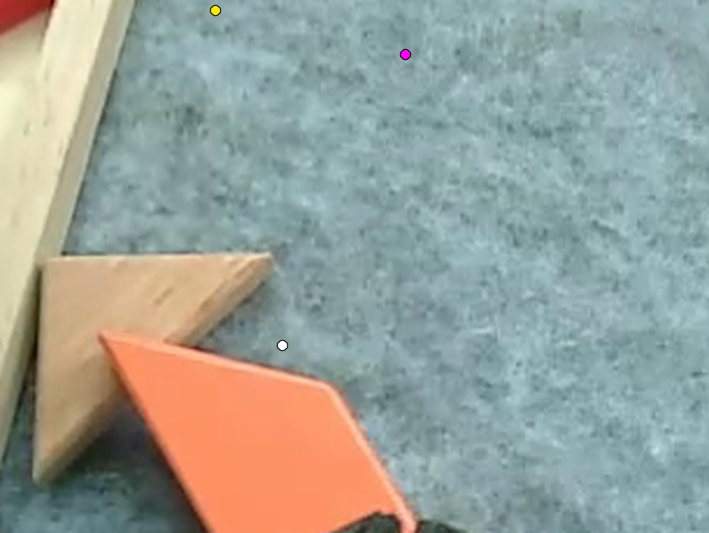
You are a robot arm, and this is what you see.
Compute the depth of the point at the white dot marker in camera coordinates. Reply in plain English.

Around 171mm.

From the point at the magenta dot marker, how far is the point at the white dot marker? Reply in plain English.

Estimated: 60mm.

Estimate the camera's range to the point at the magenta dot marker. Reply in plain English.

Depth: 194mm.

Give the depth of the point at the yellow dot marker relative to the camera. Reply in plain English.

Somewhere near 200mm.

